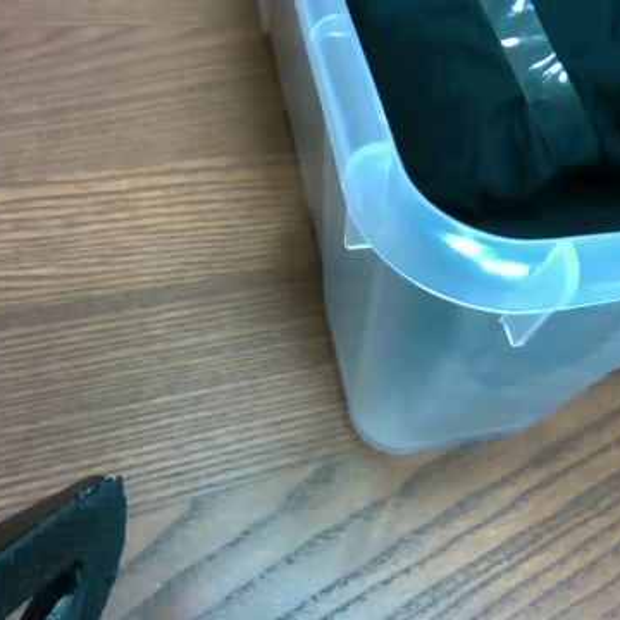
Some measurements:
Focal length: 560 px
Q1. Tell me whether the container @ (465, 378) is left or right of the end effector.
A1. right

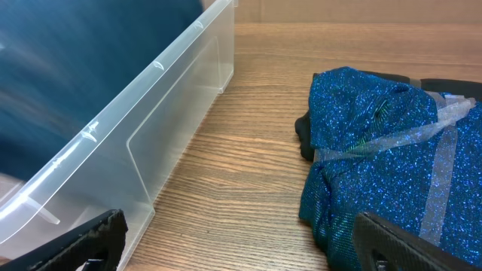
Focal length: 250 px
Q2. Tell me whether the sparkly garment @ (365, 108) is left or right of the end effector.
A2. right

